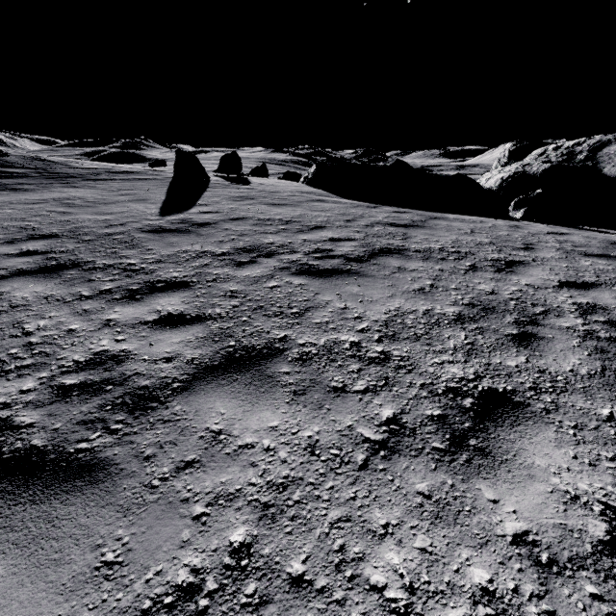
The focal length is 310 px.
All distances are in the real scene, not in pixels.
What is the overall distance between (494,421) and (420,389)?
58cm

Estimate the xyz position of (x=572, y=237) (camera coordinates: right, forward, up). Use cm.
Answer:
(647, 754, 173)

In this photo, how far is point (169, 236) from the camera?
260 inches

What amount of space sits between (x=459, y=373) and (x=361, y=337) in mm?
1013

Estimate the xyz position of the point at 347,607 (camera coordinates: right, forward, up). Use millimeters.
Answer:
(183, 1408, -1371)

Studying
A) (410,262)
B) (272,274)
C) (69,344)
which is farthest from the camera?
(410,262)

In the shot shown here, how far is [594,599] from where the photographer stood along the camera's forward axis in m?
1.45

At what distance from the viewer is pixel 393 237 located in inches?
276

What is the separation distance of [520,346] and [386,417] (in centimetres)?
191

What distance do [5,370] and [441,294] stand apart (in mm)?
4970

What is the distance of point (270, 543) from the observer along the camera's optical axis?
1630 mm

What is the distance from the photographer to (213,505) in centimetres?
179

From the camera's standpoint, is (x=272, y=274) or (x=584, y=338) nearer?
(x=584, y=338)

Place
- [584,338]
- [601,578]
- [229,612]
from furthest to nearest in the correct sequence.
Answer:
[584,338] > [601,578] > [229,612]

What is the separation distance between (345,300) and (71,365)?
10.0 feet

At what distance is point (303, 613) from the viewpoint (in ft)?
4.56

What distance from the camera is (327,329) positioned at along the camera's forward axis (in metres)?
3.50

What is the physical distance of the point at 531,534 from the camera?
5.53ft

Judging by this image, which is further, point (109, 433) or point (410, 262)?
point (410, 262)

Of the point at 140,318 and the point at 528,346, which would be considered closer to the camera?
the point at 528,346

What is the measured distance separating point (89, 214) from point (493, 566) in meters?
10.1

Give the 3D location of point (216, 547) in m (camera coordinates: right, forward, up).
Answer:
(-0.48, 1.61, -1.25)

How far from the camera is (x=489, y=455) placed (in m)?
2.11
